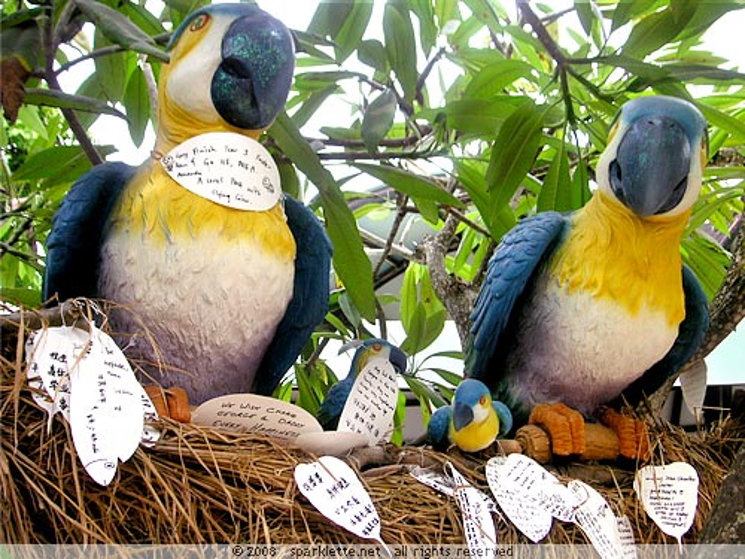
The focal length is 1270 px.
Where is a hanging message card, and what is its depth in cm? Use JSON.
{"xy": [255, 416], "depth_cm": 118.6}
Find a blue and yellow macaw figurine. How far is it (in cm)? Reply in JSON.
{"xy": [599, 285], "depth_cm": 133.7}
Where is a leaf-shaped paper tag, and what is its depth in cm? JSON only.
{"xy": [227, 170], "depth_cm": 124.3}
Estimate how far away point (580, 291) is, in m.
1.347
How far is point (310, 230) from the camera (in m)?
1.341
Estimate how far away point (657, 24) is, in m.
1.459
